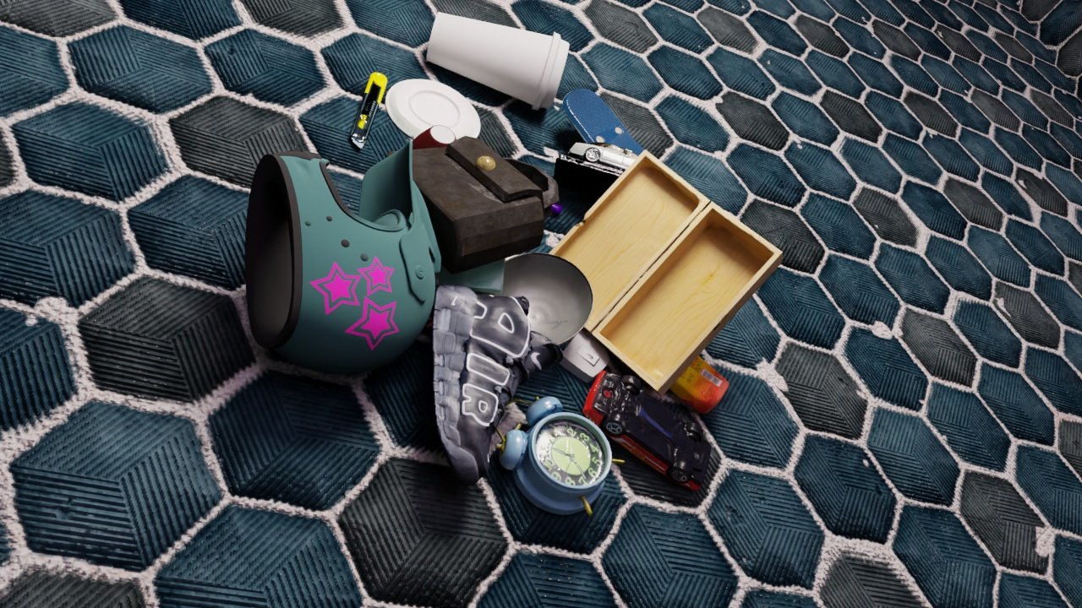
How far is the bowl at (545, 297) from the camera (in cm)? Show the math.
Edge pixels: (554, 255), (554, 344)
Real span ≈ 11.8 cm
Span in the image = 344 − 255 = 89 px
Focal length ≈ 780 px
Distance = focal length × real span / span in the image = 780 × 11.8 / 89 = 103.4 cm
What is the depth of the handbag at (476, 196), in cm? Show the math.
Edge pixels: (431, 221), (556, 181)
Real span ≈ 17.0 cm
Span in the image = √((556 − 431)² + (221 − 181)²) = 131 px
Distance = focal length × real span / span in the image = 780 × 17.0 / 131 = 101.2 cm
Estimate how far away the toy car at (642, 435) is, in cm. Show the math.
Edge pixels: (590, 387), (707, 467)
Real span ≈ 18.4 cm
Span in the image = √((707 − 590)² + (467 − 387)²) = 142 px
Distance = focal length × real span / span in the image = 780 × 18.4 / 142 = 101.1 cm
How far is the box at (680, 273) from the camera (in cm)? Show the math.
Edge pixels: (716, 203), (594, 336)
Real span ≈ 24.9 cm
Span in the image = √((716 − 594)² + (336 − 203)²) = 180 px
Distance = focal length × real span / span in the image = 780 × 24.9 / 180 = 107.9 cm
